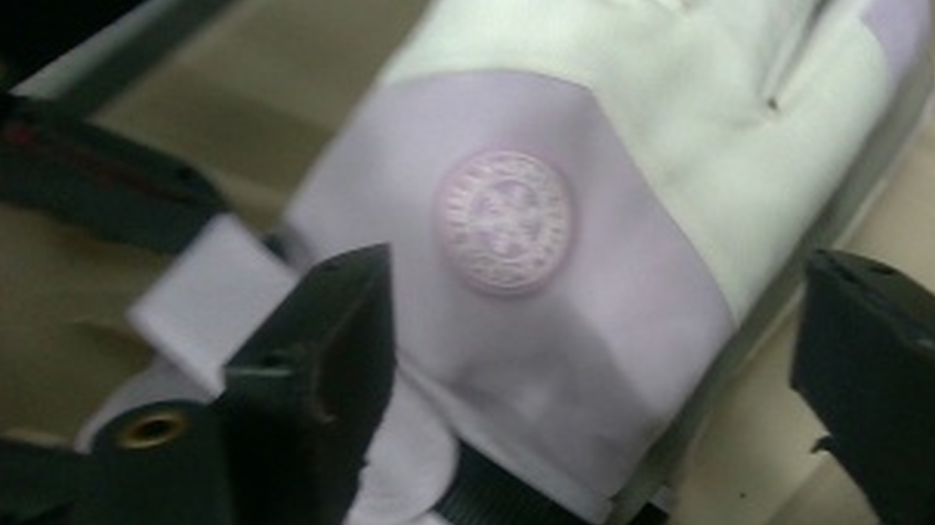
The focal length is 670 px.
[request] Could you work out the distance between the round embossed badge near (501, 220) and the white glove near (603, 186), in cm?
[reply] 2.4 centimetres
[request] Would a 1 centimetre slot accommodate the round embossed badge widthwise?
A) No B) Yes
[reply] A
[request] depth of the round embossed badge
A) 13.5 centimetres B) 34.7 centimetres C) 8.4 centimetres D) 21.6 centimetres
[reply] A
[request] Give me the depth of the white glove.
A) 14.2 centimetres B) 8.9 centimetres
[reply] A
